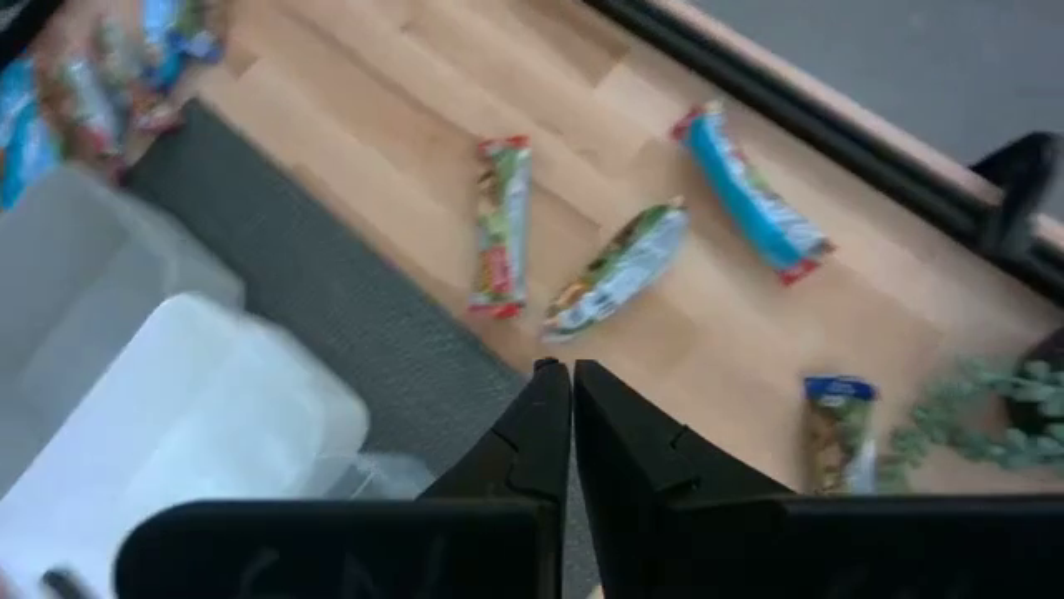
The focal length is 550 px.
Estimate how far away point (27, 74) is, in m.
0.452
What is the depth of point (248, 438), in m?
0.386
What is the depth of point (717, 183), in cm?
34.6
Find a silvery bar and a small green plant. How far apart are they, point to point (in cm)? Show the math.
Silvery bar: pixel (619, 272), depth: about 34.8 cm
Small green plant: pixel (978, 386), depth: about 31.1 cm
Difference across the image: about 21.4 cm
Depth difference = 34.8 - 31.1 = 3.7 cm
Straight-line distance = sqrt(difference across the image^2 + depth difference^2) = sqrt(21.4^2 + 3.7^2) = 21.7 cm
